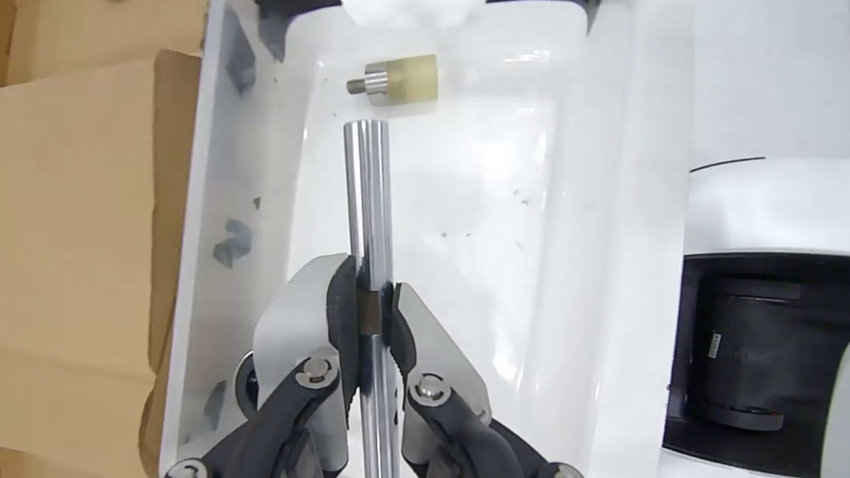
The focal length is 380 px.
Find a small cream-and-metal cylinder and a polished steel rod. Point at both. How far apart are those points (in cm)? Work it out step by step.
Small cream-and-metal cylinder: at (400, 80), depth: about 23.8 cm
Polished steel rod: at (369, 201), depth: about 12.5 cm
Offset across the image: about 10.7 cm
Depth offset = 23.8 - 12.5 = 11.3 cm
Straight-line distance = sqrt(offset across the image^2 + depth offset^2) = sqrt(10.7^2 + 11.3^2) = 15.6 cm
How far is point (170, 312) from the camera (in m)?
0.20
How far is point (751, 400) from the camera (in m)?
0.51
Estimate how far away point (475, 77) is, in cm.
24.7
